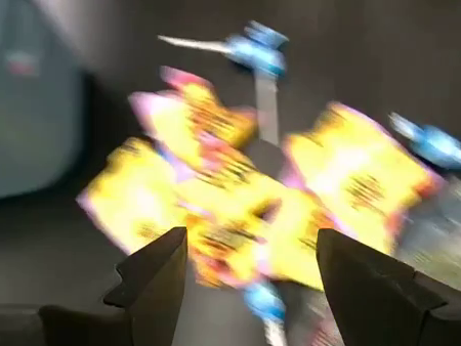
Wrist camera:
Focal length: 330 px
What forward distance along the gripper's axis separates the fingertips from the yellow packets seen at (x=240, y=209)? Tell me briefly. -> Roughly 97 mm ahead of the tips.
